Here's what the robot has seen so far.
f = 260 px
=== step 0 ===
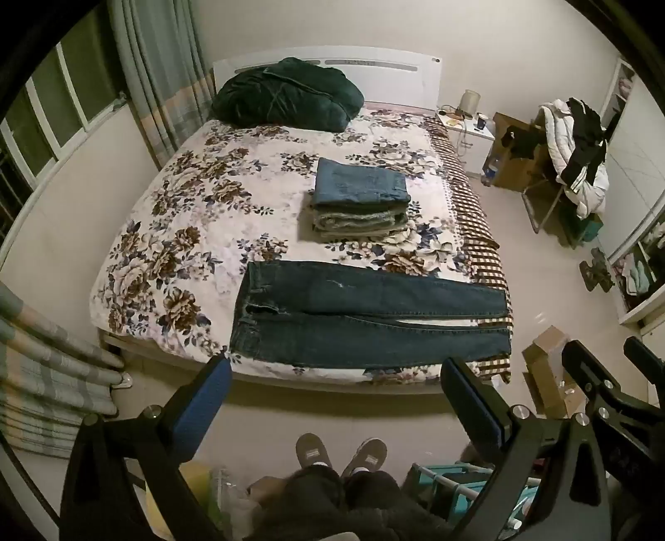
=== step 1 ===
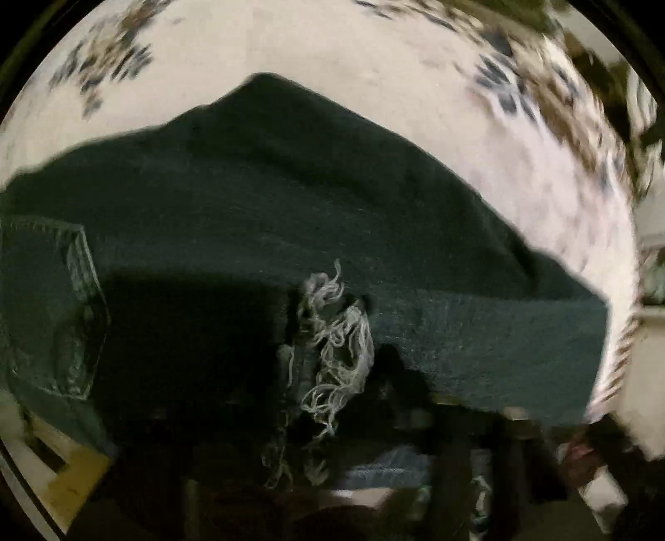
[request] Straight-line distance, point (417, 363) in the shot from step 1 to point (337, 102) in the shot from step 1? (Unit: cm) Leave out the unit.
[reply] 14.1
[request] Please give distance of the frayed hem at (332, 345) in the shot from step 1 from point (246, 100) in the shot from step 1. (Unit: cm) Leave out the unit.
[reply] 12.8
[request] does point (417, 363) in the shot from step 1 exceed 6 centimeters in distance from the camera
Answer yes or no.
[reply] yes
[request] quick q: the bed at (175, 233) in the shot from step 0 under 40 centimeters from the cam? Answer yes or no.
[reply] no
